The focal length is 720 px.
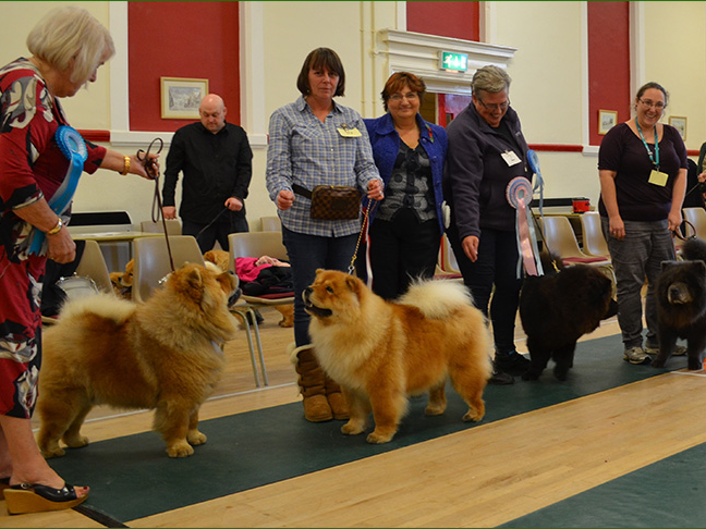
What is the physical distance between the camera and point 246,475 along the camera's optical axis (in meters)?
2.53

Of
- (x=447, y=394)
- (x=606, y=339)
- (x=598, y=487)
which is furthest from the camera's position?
(x=606, y=339)

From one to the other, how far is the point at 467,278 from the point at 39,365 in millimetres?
2311

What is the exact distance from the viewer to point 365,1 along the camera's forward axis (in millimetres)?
8149

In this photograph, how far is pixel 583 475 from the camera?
97.8 inches

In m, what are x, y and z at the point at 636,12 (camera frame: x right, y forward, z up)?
(4.43, 11.44, 3.94)

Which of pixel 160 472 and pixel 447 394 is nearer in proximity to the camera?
pixel 160 472

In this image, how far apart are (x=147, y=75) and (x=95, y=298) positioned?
4565mm

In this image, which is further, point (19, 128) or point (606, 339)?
point (606, 339)

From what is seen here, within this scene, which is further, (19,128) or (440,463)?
(440,463)

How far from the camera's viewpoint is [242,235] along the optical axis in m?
4.44

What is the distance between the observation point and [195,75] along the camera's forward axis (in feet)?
23.1

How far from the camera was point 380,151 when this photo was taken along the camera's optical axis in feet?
11.4

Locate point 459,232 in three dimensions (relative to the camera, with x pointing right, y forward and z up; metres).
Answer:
(0.55, 3.77, 0.17)

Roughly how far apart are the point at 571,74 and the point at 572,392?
8025 mm

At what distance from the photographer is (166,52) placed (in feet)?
22.5

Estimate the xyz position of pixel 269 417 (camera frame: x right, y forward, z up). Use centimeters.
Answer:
(-38, 332, -71)

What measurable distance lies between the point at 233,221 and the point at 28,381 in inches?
133

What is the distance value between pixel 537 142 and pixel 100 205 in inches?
249

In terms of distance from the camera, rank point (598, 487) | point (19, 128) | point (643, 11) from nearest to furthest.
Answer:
point (19, 128), point (598, 487), point (643, 11)

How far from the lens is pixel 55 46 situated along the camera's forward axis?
80.1 inches

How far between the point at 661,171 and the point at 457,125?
53.9 inches

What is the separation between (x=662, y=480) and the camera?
241 centimetres
